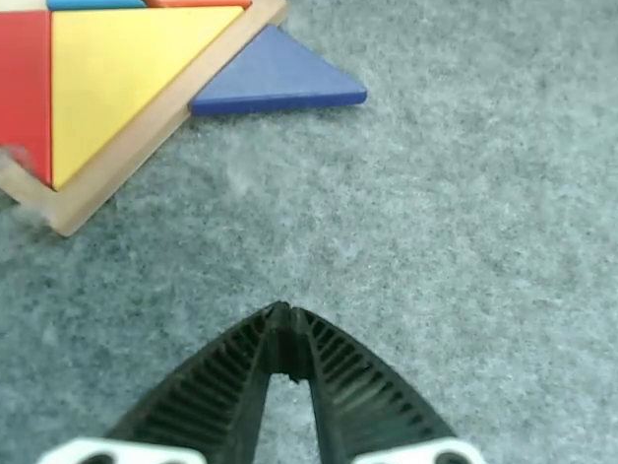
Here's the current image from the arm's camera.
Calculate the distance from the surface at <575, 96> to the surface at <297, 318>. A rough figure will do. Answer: It comes to 6 inches.
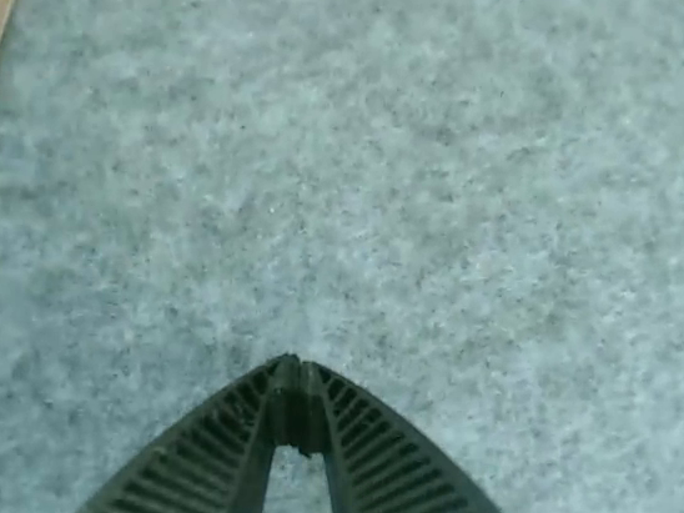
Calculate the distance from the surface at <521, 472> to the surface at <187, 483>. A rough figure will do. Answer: It comes to 3 inches.
